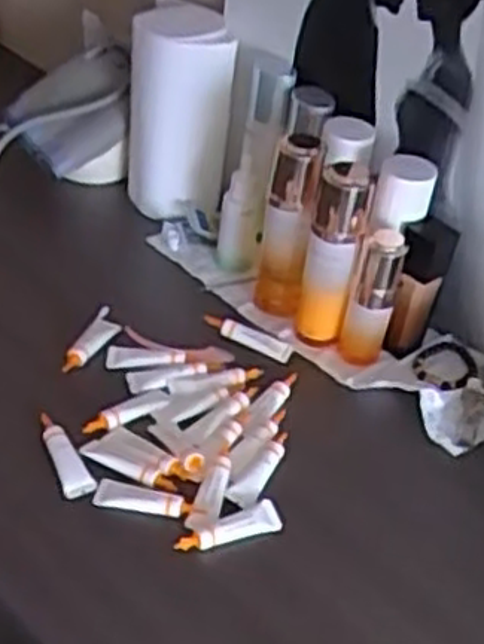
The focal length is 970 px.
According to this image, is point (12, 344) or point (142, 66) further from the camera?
point (142, 66)

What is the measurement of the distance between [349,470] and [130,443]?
17.4cm

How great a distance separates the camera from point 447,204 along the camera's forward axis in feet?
2.78

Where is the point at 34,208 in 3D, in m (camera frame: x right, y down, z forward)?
(-0.219, -0.118, 1.031)

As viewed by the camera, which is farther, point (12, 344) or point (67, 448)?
point (12, 344)

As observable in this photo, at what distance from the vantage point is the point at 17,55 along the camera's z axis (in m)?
1.28

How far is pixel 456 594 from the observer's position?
2.209 feet

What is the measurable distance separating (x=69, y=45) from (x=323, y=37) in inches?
15.56

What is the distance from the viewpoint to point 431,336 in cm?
89.7

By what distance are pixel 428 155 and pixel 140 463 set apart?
34.5 centimetres

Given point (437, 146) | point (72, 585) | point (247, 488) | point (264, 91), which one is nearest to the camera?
point (72, 585)

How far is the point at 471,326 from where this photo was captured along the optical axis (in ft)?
3.00

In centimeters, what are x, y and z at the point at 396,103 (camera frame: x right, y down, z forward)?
(13.2, -18.6, 86.5)

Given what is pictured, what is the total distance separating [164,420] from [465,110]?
1.114ft

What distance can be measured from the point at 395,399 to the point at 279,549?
0.19 m

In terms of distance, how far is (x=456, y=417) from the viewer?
80.9cm

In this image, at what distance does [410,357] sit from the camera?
0.87 meters

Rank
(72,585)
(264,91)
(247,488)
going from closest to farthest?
1. (72,585)
2. (247,488)
3. (264,91)

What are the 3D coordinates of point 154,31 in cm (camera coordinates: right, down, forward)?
(-8.0, -26.0, 90.6)

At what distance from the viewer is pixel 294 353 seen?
856 mm

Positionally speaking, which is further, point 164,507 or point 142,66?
point 142,66

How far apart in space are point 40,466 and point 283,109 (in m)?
0.40

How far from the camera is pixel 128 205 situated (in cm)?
102.1
